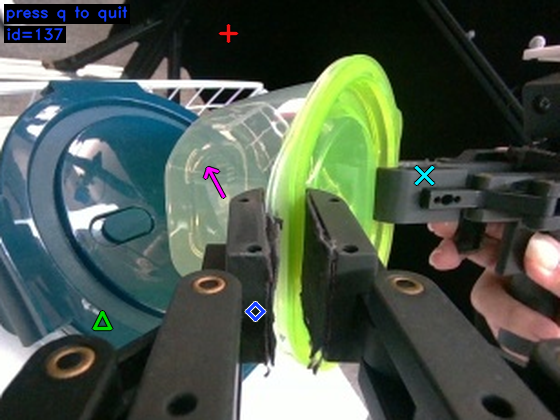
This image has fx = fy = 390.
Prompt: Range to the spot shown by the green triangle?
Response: 12.7 centimeters

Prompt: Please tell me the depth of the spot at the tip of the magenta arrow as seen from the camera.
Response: 15.9 centimeters

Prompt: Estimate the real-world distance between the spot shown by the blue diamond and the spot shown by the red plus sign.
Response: 136.6 centimeters

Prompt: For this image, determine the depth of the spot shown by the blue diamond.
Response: 7.9 centimeters

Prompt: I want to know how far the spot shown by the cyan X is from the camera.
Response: 17.3 centimeters

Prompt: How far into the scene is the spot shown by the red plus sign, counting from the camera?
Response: 129.2 centimeters

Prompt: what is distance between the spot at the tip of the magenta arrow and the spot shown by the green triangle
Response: 7.0 centimeters

